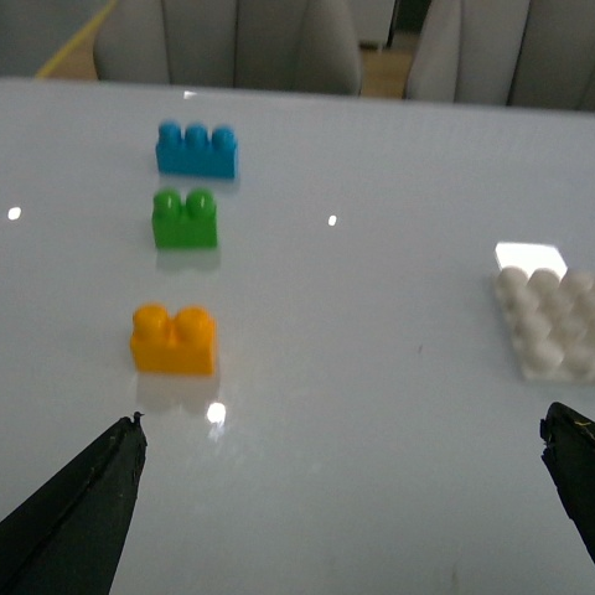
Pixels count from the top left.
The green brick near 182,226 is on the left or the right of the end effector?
My answer: left.

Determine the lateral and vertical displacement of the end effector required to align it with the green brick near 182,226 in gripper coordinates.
Go 10.8 cm to the left and 10.9 cm down.

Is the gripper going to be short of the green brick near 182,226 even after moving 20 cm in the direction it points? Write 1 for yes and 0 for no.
1

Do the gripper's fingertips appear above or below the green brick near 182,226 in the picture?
In the picture, the gripper's fingertips are below the green brick near 182,226.

